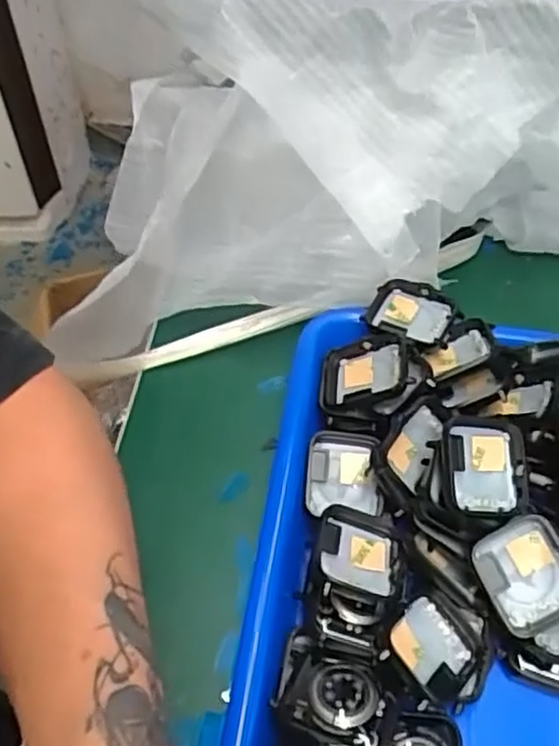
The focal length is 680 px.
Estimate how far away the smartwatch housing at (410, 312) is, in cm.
36.4
